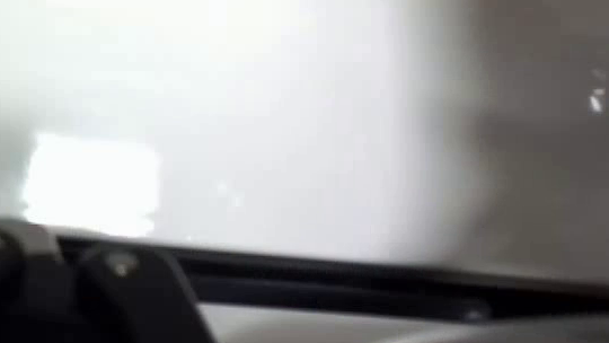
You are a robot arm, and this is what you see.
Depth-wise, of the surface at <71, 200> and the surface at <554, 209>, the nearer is the surface at <71, 200>.
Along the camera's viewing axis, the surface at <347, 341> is 7.0 inches out.
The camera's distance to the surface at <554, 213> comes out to 8.1 inches.
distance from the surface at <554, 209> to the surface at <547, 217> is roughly 0.1 inches
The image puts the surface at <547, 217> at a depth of 8.1 inches.
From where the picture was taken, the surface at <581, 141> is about 8.2 inches away.
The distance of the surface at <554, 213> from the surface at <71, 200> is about 4.4 inches.
